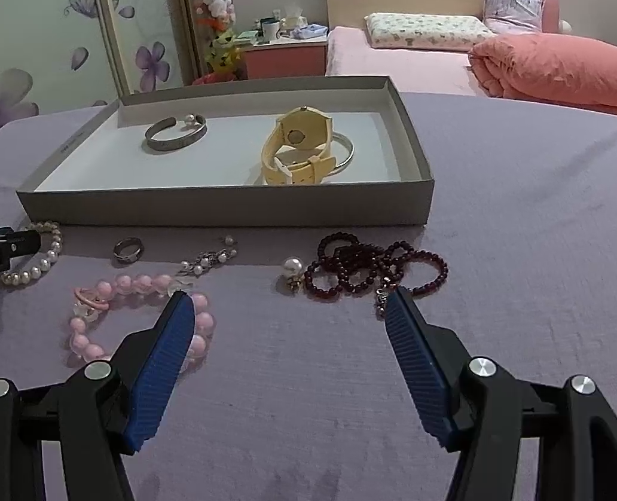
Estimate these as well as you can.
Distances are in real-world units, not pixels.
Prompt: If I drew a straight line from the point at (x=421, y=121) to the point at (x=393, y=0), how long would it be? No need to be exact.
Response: Roughly 188 cm.

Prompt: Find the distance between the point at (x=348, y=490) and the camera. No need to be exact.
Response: Roughly 13 cm.

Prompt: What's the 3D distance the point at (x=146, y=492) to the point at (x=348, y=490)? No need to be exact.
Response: Roughly 8 cm.

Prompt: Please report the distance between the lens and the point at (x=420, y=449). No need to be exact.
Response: Roughly 14 cm.

